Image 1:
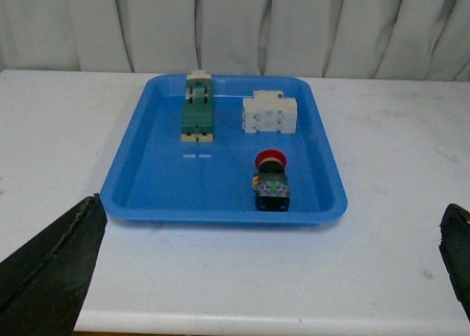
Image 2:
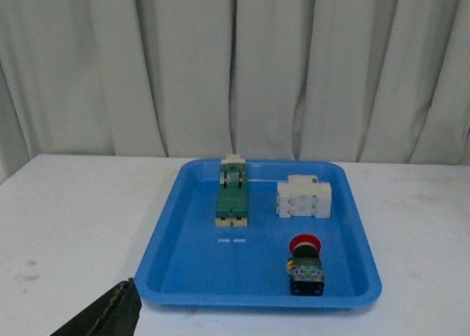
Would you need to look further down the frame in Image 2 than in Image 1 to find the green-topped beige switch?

Yes

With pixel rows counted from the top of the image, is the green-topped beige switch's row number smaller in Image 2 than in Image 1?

No

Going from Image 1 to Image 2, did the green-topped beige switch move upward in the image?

No

